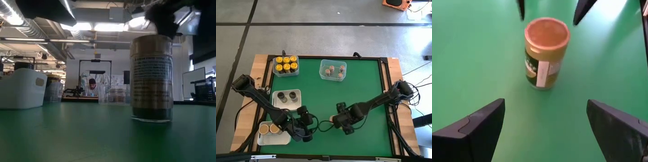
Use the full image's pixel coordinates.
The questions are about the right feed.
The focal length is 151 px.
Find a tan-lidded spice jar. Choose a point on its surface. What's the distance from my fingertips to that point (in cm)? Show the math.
Where the fingertips would meet: pixel (542, 106), depth: about 11.0 cm
Tan-lidded spice jar: pixel (546, 53), depth: about 18.9 cm
Ahead = object depth - fingertip depth = 18.9 - 11.0 = 7.9 cm
Right of the fingertips: about 1.3 cm
Down from the fingertips: about -5.2 cm
Distance = sqrt(ahead^2 + right^2 + down^2) = sqrt(7.9^2 + 1.3^2 + (-5.2)^2) = 9.5 cm
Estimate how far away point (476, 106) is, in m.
0.255
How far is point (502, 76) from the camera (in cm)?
28.6
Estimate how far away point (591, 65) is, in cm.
30.2
